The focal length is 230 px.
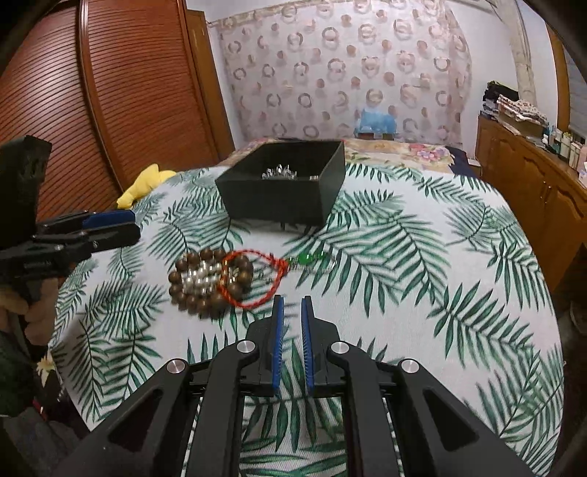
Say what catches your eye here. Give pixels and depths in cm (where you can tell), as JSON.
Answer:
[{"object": "red cord", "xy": [257, 294]}, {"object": "green bead", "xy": [305, 259], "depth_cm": 20.9}]

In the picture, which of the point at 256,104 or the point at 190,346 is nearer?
the point at 190,346

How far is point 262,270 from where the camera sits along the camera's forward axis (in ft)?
0.684

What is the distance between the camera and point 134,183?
64.3 cm

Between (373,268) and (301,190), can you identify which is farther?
(301,190)

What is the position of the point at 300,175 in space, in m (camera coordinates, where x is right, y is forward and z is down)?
(0.012, 0.330, -0.108)

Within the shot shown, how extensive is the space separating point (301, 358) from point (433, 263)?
0.461ft

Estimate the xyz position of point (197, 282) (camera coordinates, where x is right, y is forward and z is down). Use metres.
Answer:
(-0.082, 0.182, 0.030)

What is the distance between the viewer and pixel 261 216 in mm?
262

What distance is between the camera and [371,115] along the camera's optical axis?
166.8 cm

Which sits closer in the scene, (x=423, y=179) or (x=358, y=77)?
(x=423, y=179)

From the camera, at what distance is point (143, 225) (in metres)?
0.330

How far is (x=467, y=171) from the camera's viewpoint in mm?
871

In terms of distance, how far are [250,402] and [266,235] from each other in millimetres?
169

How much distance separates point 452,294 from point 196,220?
31.6 centimetres

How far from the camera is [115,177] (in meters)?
0.763

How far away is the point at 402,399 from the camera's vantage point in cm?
5.5

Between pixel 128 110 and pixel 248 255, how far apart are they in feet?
3.577
